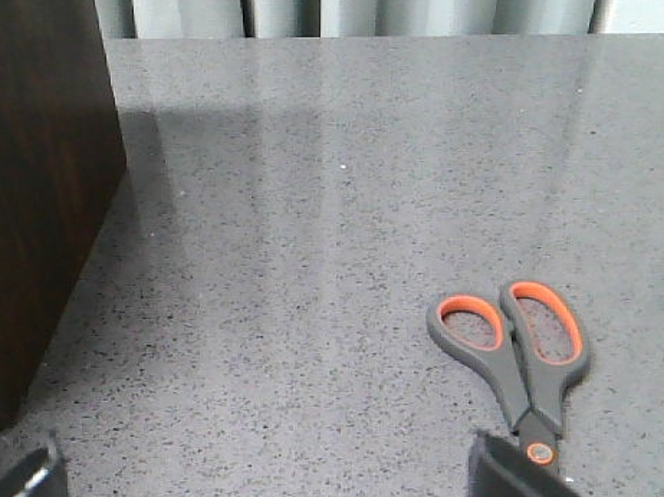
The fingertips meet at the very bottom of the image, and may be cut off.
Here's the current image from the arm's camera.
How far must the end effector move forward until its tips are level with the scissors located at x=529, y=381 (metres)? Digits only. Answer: 0.202
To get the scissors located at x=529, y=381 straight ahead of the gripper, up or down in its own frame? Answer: down
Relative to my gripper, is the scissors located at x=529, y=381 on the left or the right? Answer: right
